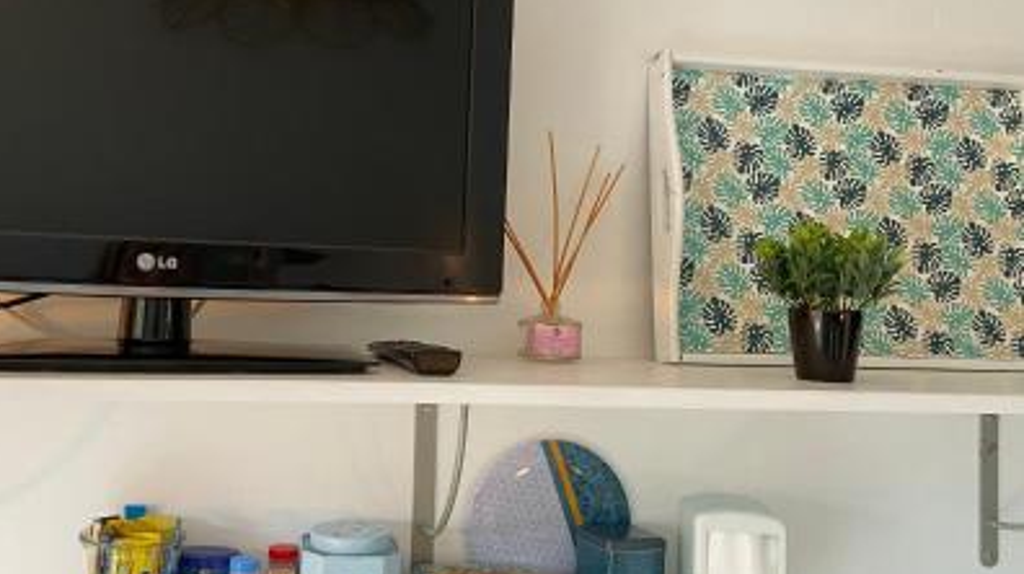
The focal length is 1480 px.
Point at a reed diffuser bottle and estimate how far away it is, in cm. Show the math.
Location: (565, 259)
Edges: (541, 360), (598, 148)
Size in pixels = √((598 − 541)² + (360 − 148)²) = 220 px
Physical size ≈ 20.4 cm
Depth = focal length × physical size ÷ size in pixels = 1480 × 20.4 ÷ 220 = 137.2 cm
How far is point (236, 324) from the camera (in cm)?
141.4
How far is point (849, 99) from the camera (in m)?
1.50
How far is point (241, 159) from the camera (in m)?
1.26
